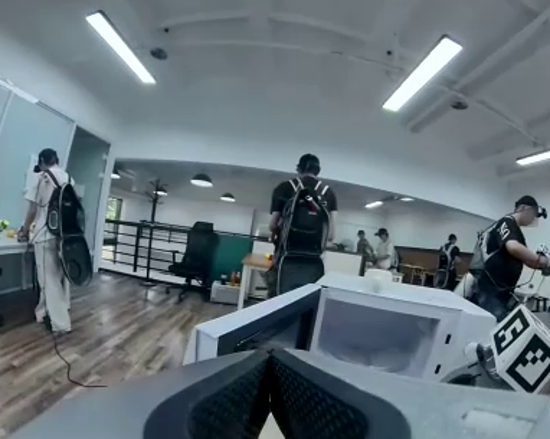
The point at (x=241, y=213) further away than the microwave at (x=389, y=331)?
Yes
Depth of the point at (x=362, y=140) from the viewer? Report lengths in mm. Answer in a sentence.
The camera sees the point at (x=362, y=140) at a depth of 3619mm.
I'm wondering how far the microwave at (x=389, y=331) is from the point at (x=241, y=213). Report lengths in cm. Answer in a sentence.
Measured point to point, the point at (x=241, y=213) and the microwave at (x=389, y=331) are 511cm apart.
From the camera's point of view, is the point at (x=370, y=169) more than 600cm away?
No
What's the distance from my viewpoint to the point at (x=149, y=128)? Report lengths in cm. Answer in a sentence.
In camera coordinates, the point at (x=149, y=128) has a depth of 356cm.
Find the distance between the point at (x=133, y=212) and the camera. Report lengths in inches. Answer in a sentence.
The z-distance from the camera to the point at (x=133, y=212) is 179in.
